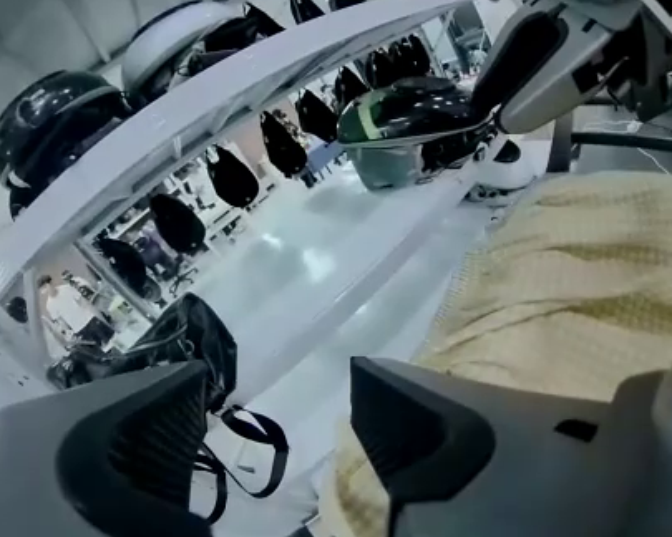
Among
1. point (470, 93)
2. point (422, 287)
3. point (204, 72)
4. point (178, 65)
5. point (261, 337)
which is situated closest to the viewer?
point (204, 72)

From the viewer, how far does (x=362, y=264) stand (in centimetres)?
53.5

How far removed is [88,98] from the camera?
203 millimetres

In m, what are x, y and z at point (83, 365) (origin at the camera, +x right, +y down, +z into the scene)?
(-0.338, 0.153, 0.235)

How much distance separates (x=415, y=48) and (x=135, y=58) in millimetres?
1493

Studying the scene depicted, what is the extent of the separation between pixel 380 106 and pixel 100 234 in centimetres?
100.7

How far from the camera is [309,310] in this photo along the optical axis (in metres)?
0.500

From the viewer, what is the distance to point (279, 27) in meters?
0.707

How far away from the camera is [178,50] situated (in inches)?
10.30

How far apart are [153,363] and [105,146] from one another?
29.8 cm

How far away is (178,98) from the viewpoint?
0.750ft

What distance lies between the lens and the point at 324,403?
2.574 feet

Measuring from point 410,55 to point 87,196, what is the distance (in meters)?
1.620

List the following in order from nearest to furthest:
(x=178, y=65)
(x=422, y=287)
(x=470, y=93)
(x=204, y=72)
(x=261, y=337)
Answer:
1. (x=204, y=72)
2. (x=178, y=65)
3. (x=261, y=337)
4. (x=470, y=93)
5. (x=422, y=287)

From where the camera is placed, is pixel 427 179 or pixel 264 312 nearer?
pixel 264 312

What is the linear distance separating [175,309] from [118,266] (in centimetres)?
62.3

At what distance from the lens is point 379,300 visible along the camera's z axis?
100.8 cm

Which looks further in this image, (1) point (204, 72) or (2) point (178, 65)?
(2) point (178, 65)

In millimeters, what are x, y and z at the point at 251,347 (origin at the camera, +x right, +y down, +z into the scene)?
(-167, 165, 489)

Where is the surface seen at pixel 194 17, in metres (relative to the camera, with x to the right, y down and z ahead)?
(-0.213, -0.422, 0.252)

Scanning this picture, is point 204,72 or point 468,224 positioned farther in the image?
point 468,224

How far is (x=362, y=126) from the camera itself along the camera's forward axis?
0.607m

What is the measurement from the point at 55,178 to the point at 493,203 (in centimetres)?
132.7
